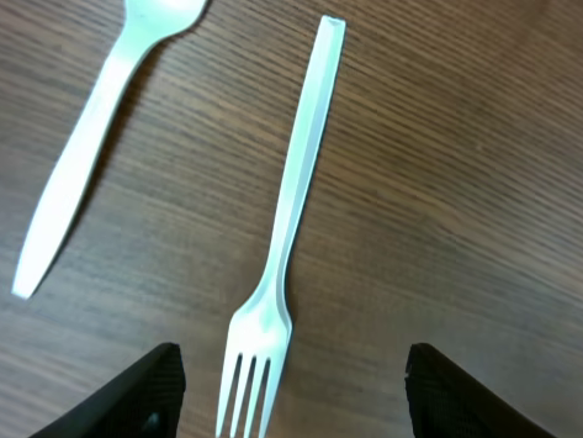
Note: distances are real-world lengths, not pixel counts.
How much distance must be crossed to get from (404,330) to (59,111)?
6.51 inches

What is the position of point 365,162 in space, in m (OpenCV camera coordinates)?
(0.029, -0.022, 0.156)

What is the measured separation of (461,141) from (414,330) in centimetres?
8.3

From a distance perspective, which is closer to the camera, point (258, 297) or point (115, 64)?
point (115, 64)

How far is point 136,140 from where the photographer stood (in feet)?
0.504

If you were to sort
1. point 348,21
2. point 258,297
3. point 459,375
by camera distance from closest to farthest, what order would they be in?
point 459,375
point 348,21
point 258,297

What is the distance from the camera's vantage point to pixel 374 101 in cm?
15.0

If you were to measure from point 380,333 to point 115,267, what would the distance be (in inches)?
4.60

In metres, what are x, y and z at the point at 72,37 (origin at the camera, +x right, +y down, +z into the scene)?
(-0.079, -0.065, 0.144)

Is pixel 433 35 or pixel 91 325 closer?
pixel 433 35

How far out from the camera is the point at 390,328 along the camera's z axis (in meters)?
0.175

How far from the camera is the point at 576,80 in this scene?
0.489ft

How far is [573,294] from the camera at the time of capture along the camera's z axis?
172 millimetres

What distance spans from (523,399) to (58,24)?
0.824 ft

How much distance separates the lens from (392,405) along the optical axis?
0.186m

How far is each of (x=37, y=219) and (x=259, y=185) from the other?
90 millimetres

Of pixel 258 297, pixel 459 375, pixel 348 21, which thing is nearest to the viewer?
pixel 459 375

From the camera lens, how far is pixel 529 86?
150 mm

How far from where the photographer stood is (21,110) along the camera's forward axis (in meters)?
0.150

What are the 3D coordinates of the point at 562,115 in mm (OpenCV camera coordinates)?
(106, -40, 152)

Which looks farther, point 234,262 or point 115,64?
point 234,262

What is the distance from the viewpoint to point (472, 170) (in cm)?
15.8

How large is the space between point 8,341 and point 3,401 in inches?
1.27
